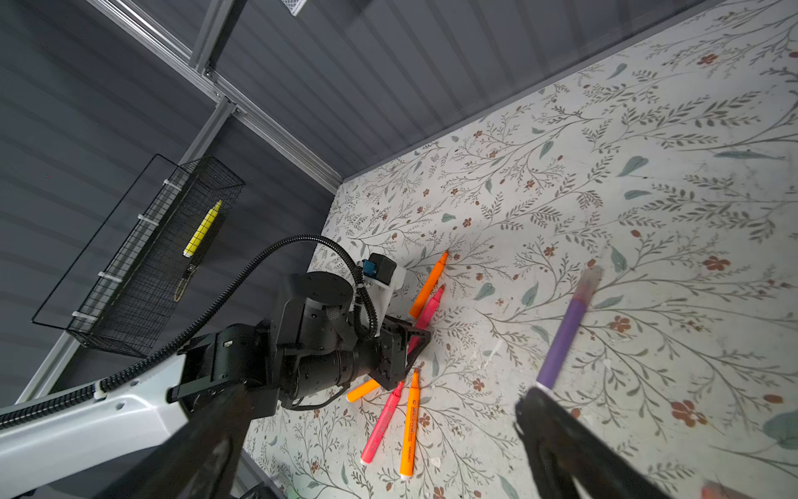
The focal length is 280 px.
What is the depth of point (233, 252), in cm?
72.9
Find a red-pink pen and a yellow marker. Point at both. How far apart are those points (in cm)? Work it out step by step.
Red-pink pen: pixel (375, 439), depth ≈ 39.7 cm
Yellow marker: pixel (209, 219), depth ≈ 56.0 cm
Difference across the image ≈ 45.6 cm
Depth difference = 56.0 - 39.7 = 16.3 cm
Total distance = √(difference across the image² + depth difference²) = √(45.6² + 16.3²) = 48.4 cm
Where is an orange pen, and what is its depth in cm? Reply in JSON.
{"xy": [439, 267], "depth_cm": 45.8}
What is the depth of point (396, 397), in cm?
40.5
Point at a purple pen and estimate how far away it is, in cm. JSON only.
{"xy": [591, 276], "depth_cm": 30.6}
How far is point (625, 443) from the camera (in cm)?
24.0
